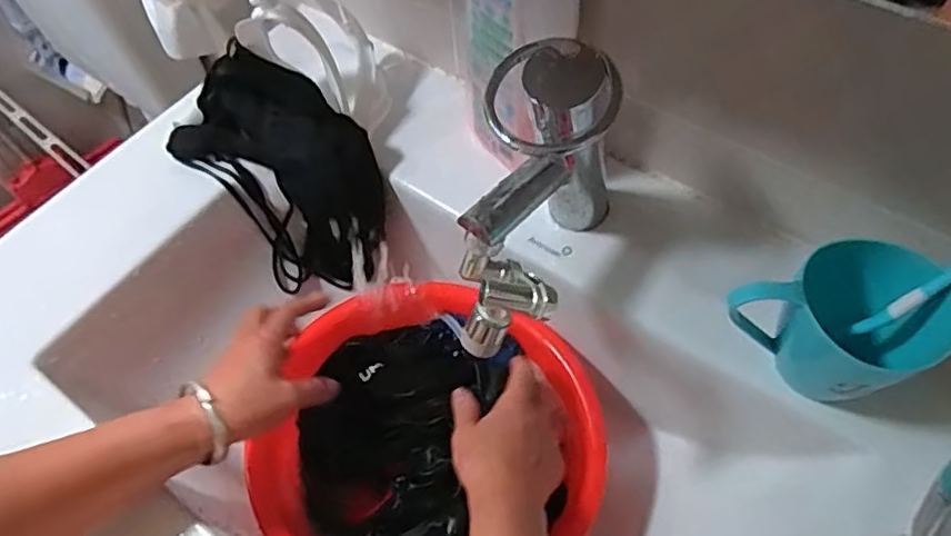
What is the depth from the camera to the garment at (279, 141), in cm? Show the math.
Opposite edges: (206, 71), (375, 276)
Real size across the view: about 24.6 cm
Size in the image = sqrt((375 - 206)^2 + (276 - 71)^2) = 266 px
Focal length: about 650 px
Depth = focal length * real size / size in the image = 650 * 24.6 / 266 = 60.1 cm
